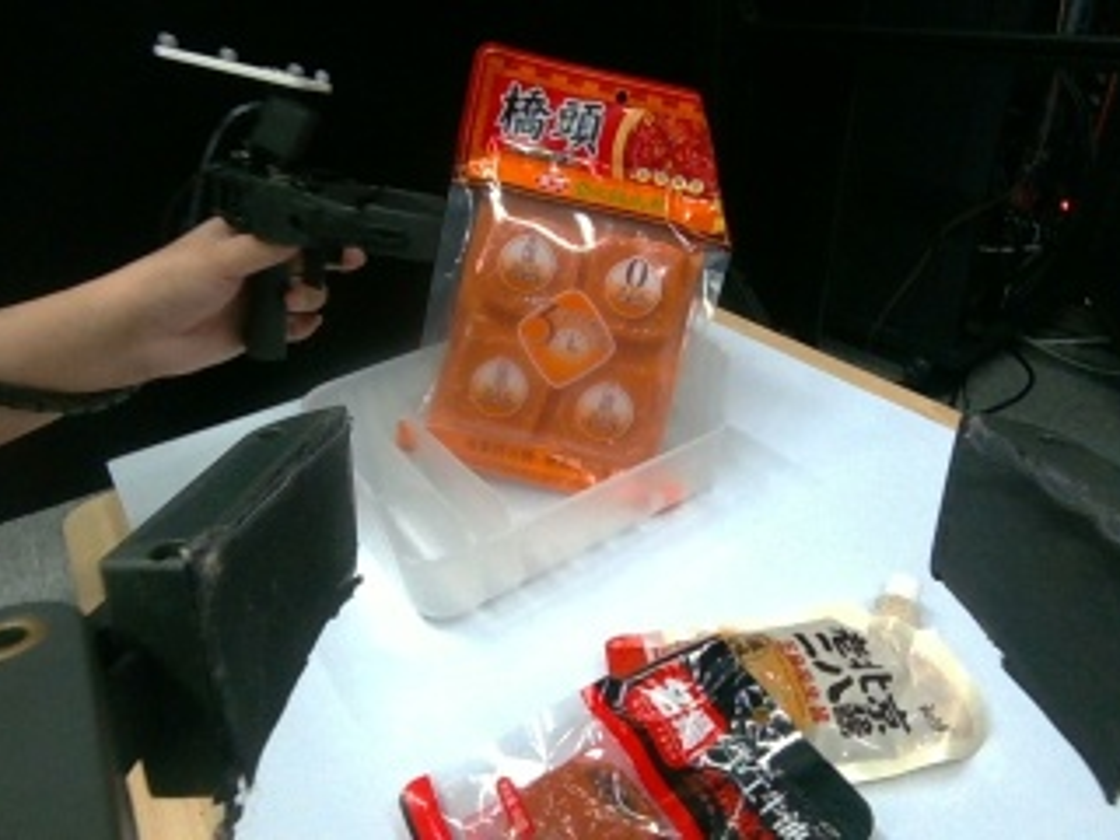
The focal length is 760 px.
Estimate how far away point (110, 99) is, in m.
0.998
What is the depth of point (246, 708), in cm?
7.1
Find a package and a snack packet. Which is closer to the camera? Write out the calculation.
Package: pixel (582, 257), depth ≈ 47.5 cm
Snack packet: pixel (666, 757), depth ≈ 31.3 cm
Depths: 31.3 < 47.5
Closer: snack packet
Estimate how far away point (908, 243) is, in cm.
155.9
